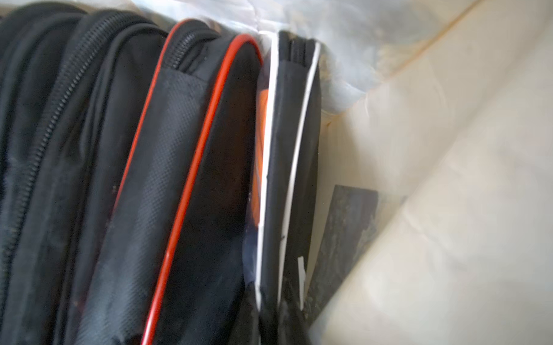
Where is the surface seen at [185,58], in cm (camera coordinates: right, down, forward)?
(-3.7, -4.3, 8.2)

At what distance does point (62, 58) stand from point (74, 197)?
0.057 metres

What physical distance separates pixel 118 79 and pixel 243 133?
0.056 meters

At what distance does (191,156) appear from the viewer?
0.263ft

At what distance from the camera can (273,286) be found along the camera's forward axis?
7.8 centimetres

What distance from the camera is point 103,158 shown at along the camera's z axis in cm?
8.0

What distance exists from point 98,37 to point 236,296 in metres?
0.123

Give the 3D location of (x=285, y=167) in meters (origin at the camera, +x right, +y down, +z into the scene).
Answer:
(0.003, -0.002, 0.082)

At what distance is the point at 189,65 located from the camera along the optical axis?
8.2 cm

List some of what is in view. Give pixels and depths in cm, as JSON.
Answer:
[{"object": "red-piped case", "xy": [184, 180], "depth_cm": 7.9}]

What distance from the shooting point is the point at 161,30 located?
0.097m

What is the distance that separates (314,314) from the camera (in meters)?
0.139

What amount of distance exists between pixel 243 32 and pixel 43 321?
0.447ft

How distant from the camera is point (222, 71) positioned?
85 mm

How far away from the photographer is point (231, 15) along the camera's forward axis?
0.100 m
